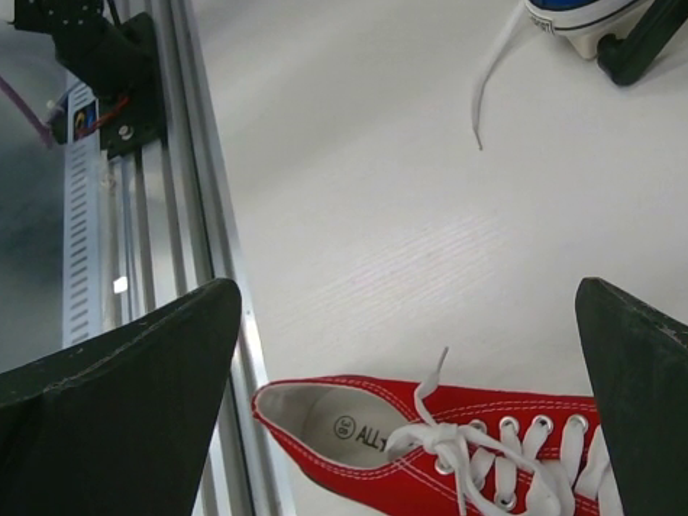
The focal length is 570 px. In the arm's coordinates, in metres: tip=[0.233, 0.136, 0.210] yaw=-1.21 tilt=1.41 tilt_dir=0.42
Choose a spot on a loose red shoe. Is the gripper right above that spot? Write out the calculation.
Loose red shoe: at (448, 454)
Where the gripper would land: (502, 409)
Error right in the picture ~ -0.023 m
Error up in the picture ~ -0.021 m
Picture right, in the arm's axes = (cos(yaw), sin(yaw)) = (cos(-1.21), sin(-1.21)) = (0.353, -0.936)
Picture up, in the arm's axes = (-sin(yaw), cos(yaw)) = (0.936, 0.353)
Move = error right * picture right + error up * picture up = -0.023 * (0.353, -0.936) + (-0.021) * (0.936, 0.353) = (-0.028, 0.014) m
Target = tip + move = (0.233, 0.136) + (-0.028, 0.014) = (0.205, 0.150) m
Distance to move = sqrt((-0.028)**2 + 0.014**2) = 0.031 m
Lined up (within 0.02 m)? 0.031 >= 0.02, so no
